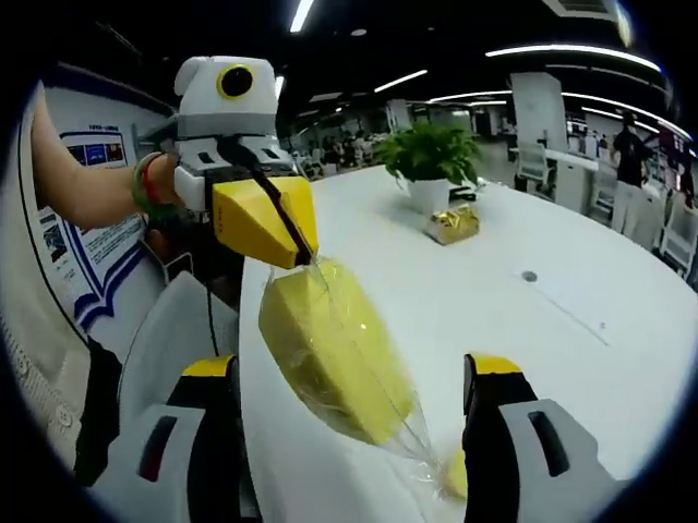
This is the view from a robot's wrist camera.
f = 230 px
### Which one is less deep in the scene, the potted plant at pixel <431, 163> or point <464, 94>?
the potted plant at pixel <431, 163>

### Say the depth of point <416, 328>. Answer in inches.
14.4 inches

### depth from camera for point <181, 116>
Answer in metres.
0.103 metres

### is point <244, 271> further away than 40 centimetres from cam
yes

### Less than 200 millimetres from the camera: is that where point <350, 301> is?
yes

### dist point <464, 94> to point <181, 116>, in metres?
6.022 metres

